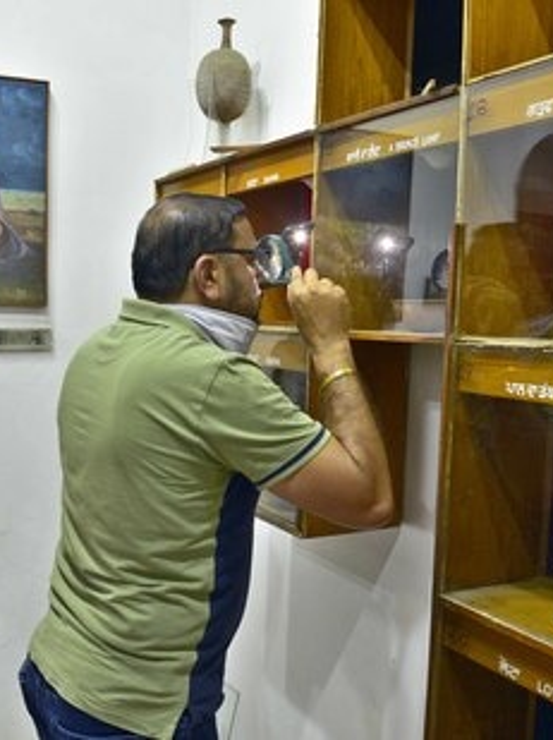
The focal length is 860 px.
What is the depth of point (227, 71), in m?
2.31
